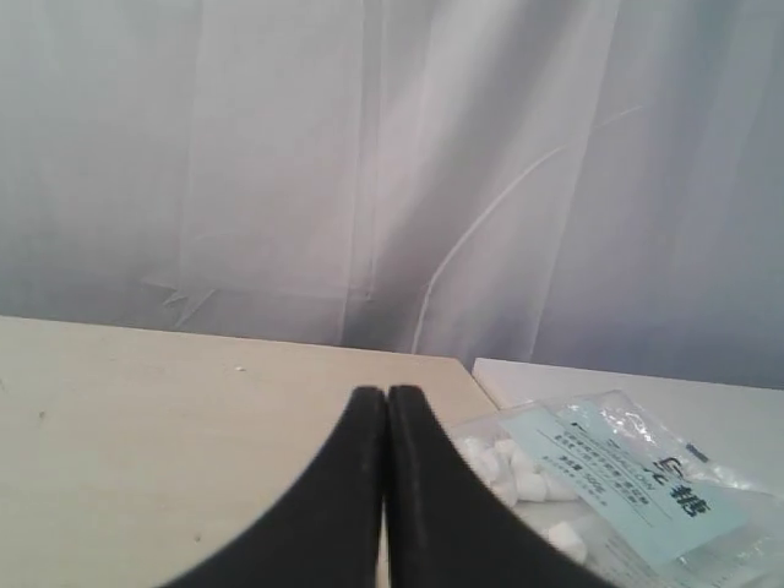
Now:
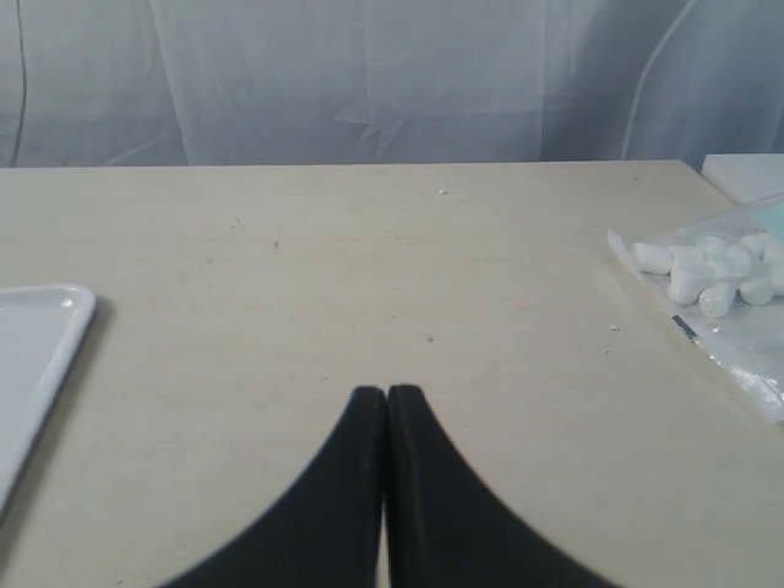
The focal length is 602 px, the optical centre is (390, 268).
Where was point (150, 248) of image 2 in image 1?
out of view
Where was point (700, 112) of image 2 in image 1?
[475, 319]
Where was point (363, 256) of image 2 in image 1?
[141, 435]
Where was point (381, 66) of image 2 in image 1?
[198, 239]
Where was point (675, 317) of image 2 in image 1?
hidden
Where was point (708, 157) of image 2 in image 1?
[478, 360]
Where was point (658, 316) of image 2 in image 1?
hidden
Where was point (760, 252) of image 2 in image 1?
[509, 457]
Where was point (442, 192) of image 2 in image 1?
[240, 370]
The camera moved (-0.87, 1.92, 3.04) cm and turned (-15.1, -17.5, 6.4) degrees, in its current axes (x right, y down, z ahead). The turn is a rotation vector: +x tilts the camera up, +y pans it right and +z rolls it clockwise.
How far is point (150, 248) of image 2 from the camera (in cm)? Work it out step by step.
Same point in image 1: out of view, so can't triangulate
Estimated depth ~ 53.1 cm
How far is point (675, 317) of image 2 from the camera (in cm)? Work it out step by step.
Same point in image 1: hidden, so can't triangulate
Estimated depth ~ 42.8 cm
